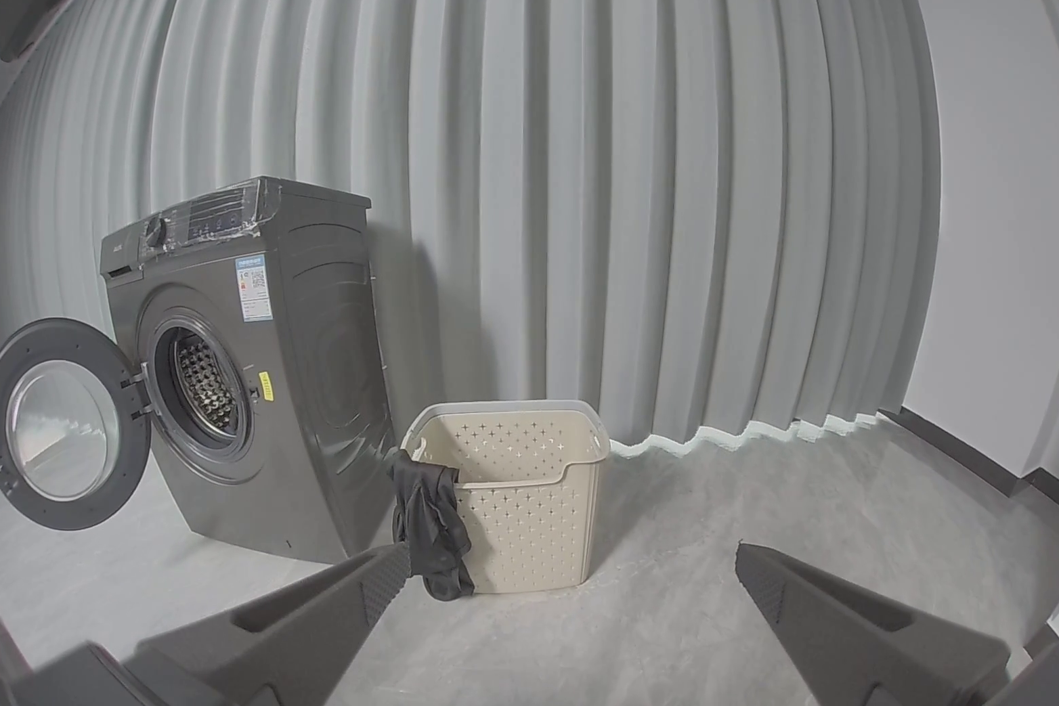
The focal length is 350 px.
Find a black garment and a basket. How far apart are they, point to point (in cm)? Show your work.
Black garment: at (426, 521), depth ≈ 52.6 cm
Basket: at (530, 459), depth ≈ 85.0 cm
Offset across the image ≈ 14.5 cm
Depth offset = 85.0 - 52.6 = 32.4 cm
Total distance = sqrt(offset across the image^2 + depth offset^2) = sqrt(14.5^2 + 32.4^2) = 35.5 cm
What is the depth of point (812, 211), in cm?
100.4
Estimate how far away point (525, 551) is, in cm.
64.6
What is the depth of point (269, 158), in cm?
80.0
